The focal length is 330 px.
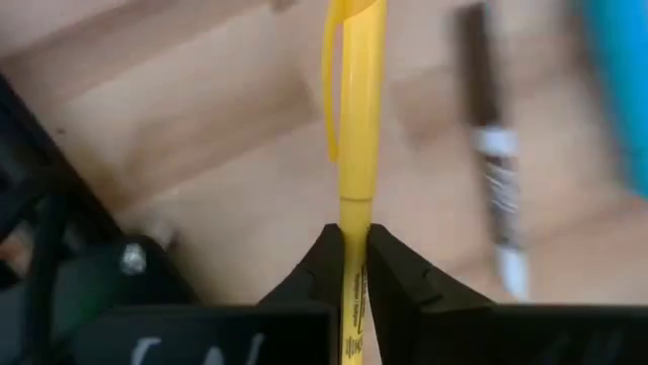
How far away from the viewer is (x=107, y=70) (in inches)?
4.87

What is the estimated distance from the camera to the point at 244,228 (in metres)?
0.15

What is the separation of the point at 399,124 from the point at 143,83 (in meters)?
0.10

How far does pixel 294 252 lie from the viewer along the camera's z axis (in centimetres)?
15.9

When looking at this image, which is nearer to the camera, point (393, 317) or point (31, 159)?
point (393, 317)

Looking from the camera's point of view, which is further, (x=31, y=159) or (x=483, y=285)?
(x=483, y=285)

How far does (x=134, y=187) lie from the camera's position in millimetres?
141

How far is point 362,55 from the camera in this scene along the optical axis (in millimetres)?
84

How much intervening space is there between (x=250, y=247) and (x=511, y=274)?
5.35 inches

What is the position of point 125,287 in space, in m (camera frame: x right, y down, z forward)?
(-0.078, 0.040, 0.126)

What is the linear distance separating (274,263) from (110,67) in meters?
0.11

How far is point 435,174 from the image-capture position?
149 millimetres

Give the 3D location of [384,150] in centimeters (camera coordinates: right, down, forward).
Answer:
(2.5, -1.5, 14.3)

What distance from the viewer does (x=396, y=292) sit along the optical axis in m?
0.07

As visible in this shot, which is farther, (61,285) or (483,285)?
(483,285)

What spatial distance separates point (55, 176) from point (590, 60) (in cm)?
21.4

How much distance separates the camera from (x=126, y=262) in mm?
125
